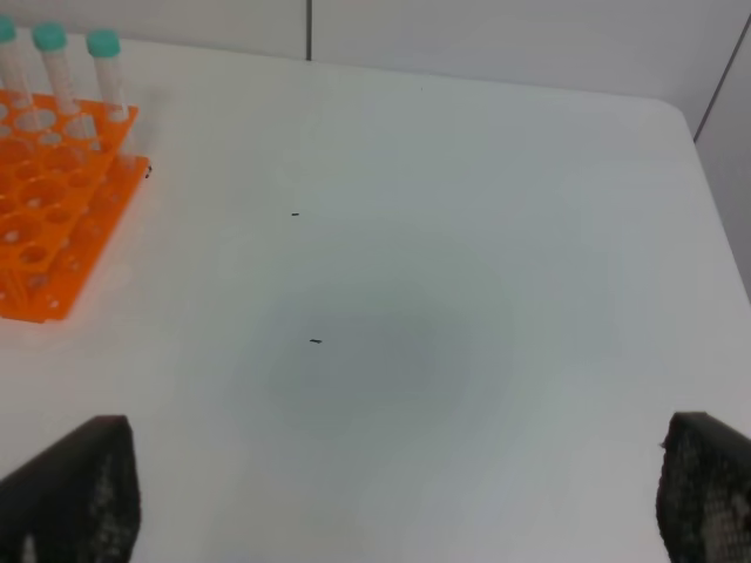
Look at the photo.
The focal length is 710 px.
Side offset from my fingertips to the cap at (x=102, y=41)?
About 0.173 m to the left.
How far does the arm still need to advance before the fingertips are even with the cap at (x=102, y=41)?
Estimated 0.411 m.
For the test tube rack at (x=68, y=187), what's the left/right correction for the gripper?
0.195 m to the left, more or less.
